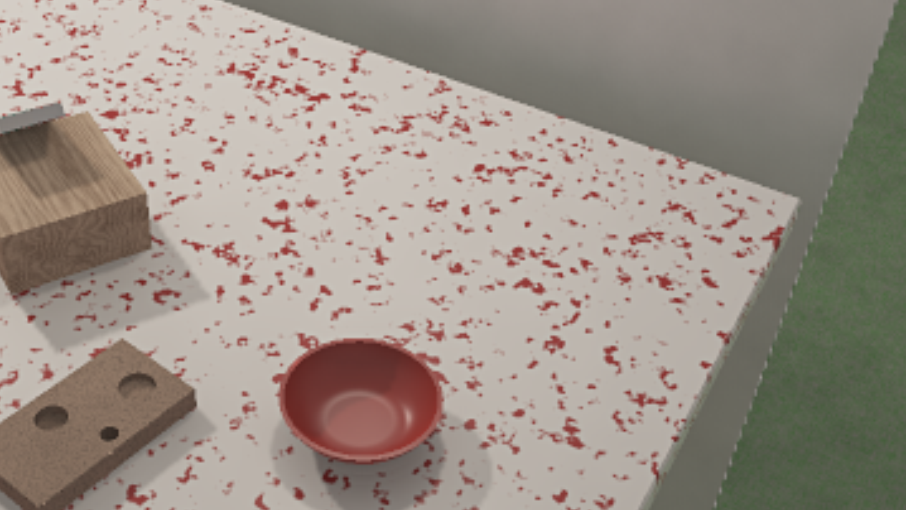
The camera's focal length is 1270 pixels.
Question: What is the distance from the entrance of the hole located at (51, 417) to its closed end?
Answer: 7mm

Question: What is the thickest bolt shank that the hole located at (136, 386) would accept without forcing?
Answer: 22mm

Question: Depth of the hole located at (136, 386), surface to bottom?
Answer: 6mm

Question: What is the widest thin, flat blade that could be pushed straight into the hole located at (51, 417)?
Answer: 19mm

